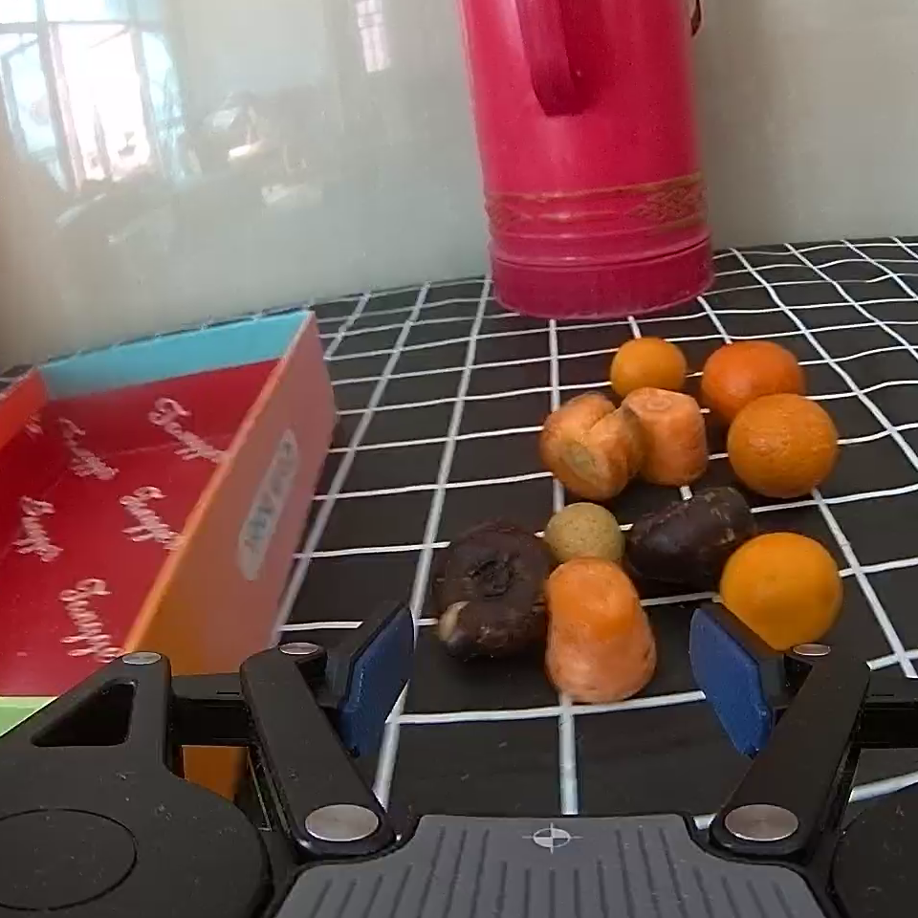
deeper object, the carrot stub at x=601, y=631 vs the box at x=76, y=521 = box
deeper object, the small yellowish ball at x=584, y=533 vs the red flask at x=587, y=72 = red flask
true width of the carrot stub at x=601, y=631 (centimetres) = 2.7
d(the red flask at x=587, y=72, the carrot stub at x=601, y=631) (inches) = 11.8
